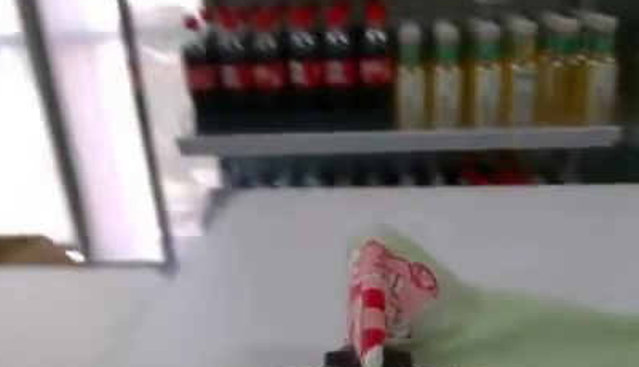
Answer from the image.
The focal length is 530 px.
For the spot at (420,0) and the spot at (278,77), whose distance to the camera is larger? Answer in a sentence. In this photo, of the spot at (420,0) and the spot at (278,77), the more distant one is the spot at (420,0).
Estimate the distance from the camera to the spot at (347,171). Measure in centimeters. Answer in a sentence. In camera coordinates, the spot at (347,171) has a depth of 132.7 centimetres.
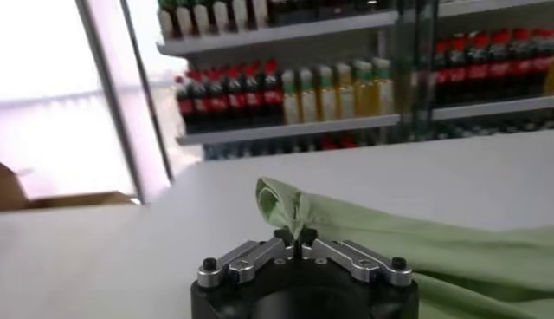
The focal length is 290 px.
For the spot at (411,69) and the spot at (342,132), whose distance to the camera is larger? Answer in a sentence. In this photo, of the spot at (411,69) and the spot at (342,132), the more distant one is the spot at (342,132).
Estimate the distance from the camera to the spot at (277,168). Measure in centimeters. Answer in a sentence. In camera coordinates, the spot at (277,168) has a depth of 55.6 centimetres.
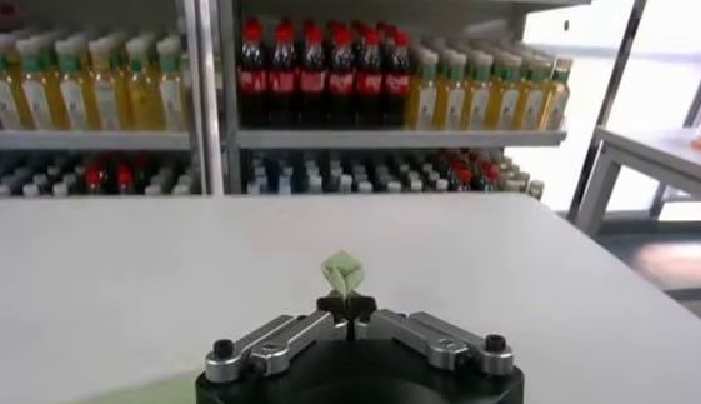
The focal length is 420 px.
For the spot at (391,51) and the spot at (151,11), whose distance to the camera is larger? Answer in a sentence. In this photo, of the spot at (391,51) and the spot at (151,11), the more distant one is the spot at (151,11).
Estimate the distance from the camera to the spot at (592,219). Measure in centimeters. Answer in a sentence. In camera coordinates, the spot at (592,219) has a depth of 105.4 centimetres.
